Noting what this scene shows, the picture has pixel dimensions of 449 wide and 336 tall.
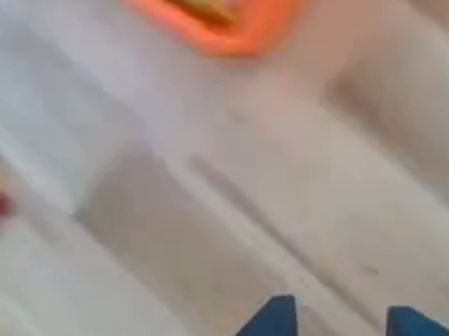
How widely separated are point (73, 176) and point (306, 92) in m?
0.091

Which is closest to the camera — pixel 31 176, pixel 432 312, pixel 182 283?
pixel 432 312

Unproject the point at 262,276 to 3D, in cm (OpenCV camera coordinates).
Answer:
(1.4, 3.7, 21.3)

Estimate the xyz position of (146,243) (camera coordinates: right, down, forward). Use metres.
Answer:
(-0.027, 0.027, 0.225)

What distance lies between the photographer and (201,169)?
0.729 ft

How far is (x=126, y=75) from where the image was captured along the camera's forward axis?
0.234 m

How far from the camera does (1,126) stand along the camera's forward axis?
0.246 meters

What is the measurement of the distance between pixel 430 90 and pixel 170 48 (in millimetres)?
93

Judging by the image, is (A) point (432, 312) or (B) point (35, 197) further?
(B) point (35, 197)

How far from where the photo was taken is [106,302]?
0.227 metres

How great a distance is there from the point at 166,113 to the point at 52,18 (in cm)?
5.8

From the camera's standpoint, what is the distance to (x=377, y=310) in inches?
7.90

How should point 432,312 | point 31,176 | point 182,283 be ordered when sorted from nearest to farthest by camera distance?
point 432,312
point 182,283
point 31,176

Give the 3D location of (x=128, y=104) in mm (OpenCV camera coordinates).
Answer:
(-34, -23, 232)

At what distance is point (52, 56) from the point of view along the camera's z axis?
242 millimetres

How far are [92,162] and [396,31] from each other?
11.7 cm

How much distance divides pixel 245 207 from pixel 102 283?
0.060 m

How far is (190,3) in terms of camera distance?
8.85 inches

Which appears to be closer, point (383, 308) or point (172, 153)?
point (383, 308)

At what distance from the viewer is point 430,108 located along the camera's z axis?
0.202m

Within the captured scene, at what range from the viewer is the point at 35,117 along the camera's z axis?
24.2cm

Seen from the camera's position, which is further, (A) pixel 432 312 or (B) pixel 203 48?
(B) pixel 203 48

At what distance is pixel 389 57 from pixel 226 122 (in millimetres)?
60
